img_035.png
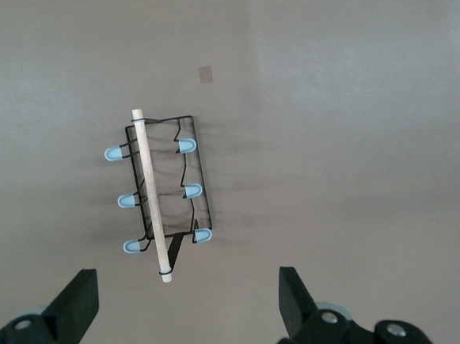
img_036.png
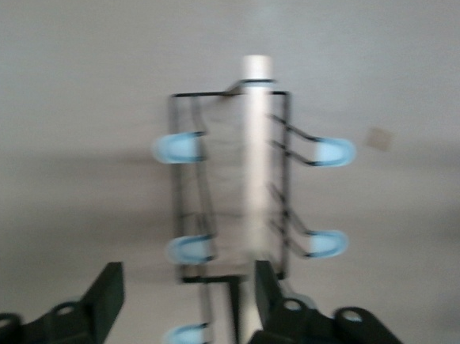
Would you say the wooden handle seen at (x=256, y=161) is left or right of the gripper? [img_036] right
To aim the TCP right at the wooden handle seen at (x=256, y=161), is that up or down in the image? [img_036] up
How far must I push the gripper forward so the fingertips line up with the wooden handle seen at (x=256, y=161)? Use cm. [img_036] 1.5 cm
